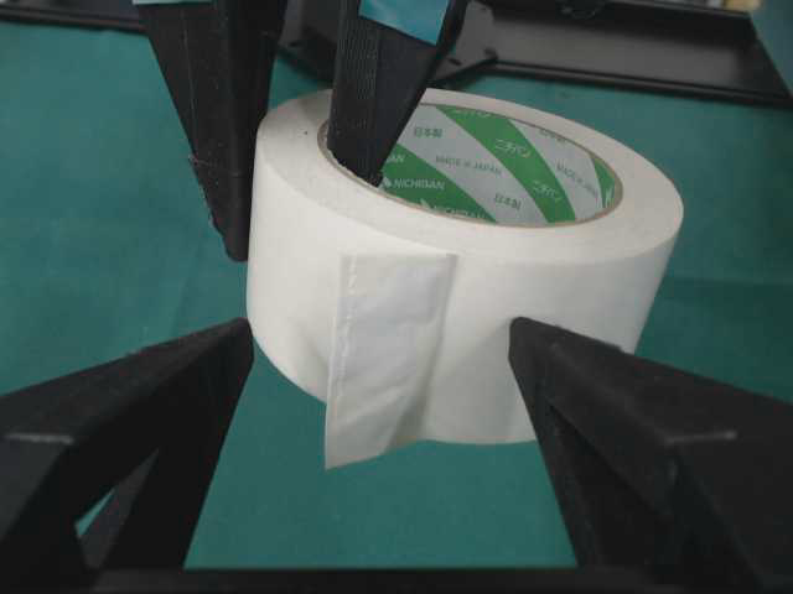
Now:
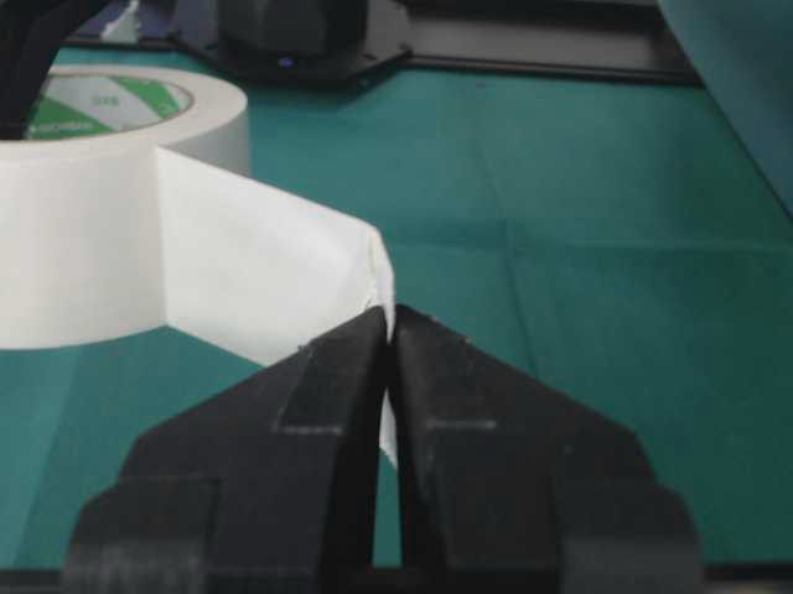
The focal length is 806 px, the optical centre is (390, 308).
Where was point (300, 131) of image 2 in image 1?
hidden
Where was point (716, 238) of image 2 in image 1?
out of view
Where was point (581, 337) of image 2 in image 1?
hidden
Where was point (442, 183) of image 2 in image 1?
hidden
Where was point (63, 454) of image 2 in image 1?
hidden
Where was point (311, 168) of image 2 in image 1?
hidden
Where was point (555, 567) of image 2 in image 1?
on the gripper
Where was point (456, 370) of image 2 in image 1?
on the gripper
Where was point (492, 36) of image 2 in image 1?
[577, 44]
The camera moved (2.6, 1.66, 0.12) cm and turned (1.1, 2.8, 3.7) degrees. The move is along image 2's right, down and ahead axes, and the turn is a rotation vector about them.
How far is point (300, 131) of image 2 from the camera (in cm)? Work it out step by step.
Match in image 1: hidden, so can't triangulate
Estimated depth ≈ 60.5 cm
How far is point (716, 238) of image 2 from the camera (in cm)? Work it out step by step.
Match in image 1: out of view, so can't triangulate
Estimated depth ≈ 55.8 cm
